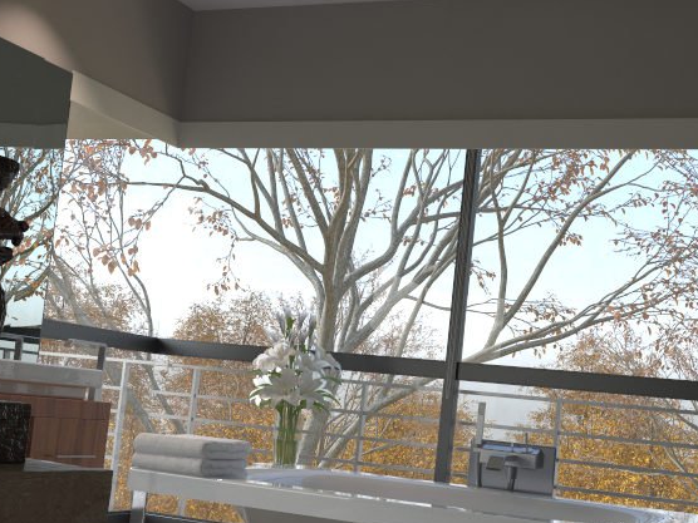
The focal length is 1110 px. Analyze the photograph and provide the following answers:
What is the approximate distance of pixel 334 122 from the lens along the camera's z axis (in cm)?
612

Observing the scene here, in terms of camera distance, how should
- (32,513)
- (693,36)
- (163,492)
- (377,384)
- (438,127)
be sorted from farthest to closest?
(377,384) → (438,127) → (693,36) → (163,492) → (32,513)

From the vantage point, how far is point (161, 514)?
6.24m

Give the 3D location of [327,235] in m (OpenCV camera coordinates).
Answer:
(-0.33, -0.40, 17.27)

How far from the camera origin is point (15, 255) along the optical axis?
17.6ft

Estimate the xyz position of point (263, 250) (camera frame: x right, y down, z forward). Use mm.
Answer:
(-652, -82, 8584)

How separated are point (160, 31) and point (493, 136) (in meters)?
2.01

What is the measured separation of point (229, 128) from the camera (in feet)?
21.0

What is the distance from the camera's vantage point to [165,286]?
30.2 feet

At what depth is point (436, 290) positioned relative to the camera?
7.66 m

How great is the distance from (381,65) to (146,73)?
1298 mm

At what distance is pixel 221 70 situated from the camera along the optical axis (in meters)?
6.51

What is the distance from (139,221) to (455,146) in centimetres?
1035

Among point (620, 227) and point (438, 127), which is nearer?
point (438, 127)

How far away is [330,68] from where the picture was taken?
6.19 m

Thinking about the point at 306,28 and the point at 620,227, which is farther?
the point at 620,227

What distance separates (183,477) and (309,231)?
453 centimetres

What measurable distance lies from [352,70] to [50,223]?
179 cm

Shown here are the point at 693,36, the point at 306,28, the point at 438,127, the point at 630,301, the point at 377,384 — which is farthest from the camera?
the point at 377,384

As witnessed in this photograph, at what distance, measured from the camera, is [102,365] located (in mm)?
5541

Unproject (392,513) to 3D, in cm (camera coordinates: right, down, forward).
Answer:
(14, 83, 361)

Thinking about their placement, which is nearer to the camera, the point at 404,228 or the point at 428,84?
the point at 428,84

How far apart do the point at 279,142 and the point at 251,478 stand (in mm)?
2303
